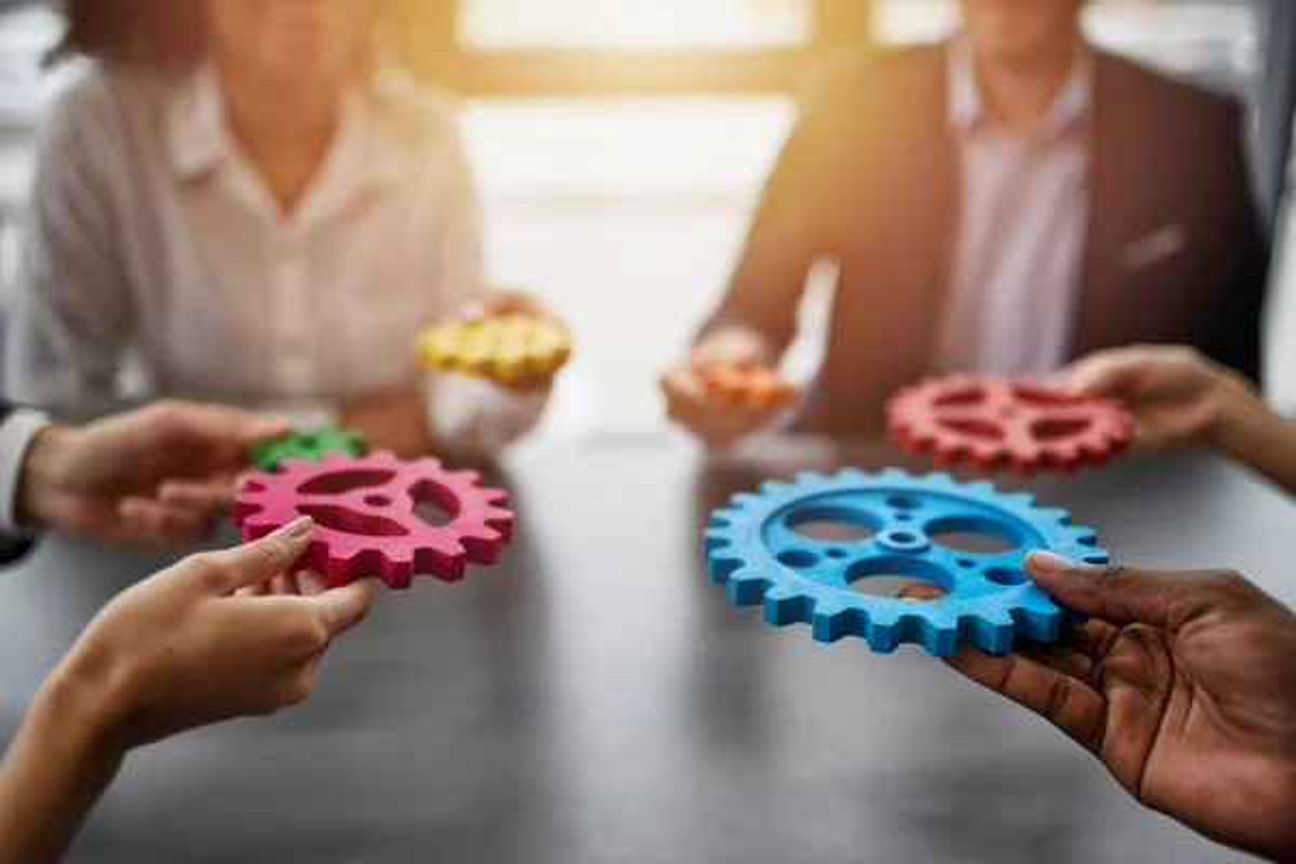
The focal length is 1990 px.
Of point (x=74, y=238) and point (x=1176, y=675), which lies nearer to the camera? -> Point (x=1176, y=675)
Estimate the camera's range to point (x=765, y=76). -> 229 centimetres
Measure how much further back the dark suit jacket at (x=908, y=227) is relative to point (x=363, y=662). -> 59 centimetres
